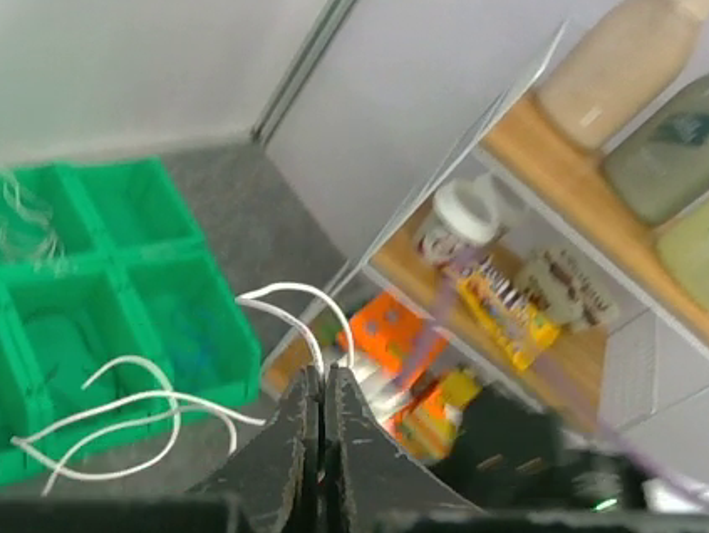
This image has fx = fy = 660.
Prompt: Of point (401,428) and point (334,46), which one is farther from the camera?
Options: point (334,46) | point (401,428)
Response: point (334,46)

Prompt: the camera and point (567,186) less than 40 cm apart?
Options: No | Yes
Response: No

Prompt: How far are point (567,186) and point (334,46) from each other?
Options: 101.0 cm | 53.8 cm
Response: 53.8 cm

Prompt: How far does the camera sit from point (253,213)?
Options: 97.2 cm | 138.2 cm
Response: 97.2 cm

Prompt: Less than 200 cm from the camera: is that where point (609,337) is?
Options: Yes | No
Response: Yes

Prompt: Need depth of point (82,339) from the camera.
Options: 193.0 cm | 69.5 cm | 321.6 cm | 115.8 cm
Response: 69.5 cm

